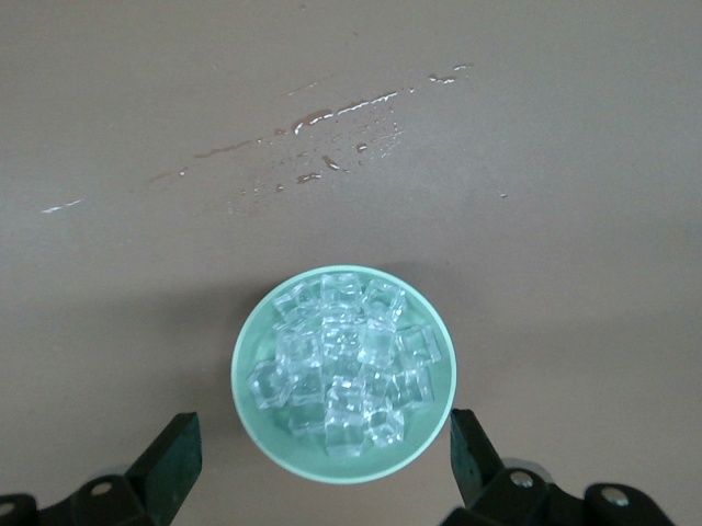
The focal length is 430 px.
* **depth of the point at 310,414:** 0.276 m
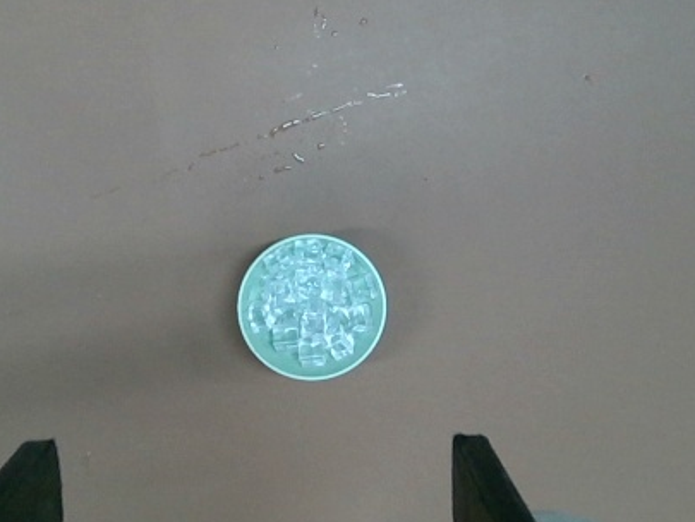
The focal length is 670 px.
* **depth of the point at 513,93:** 0.637 m
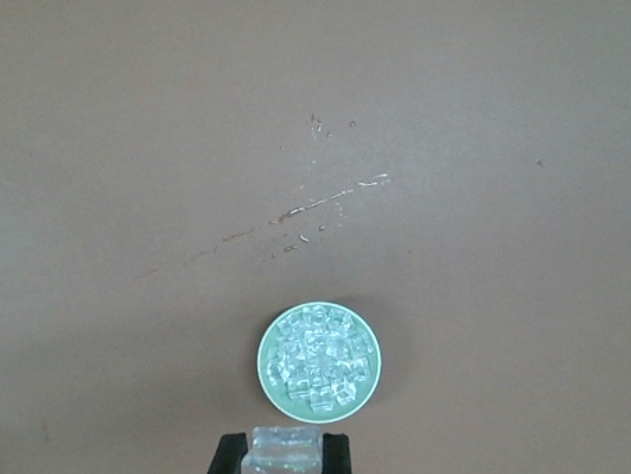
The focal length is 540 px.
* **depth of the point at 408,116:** 0.626 m
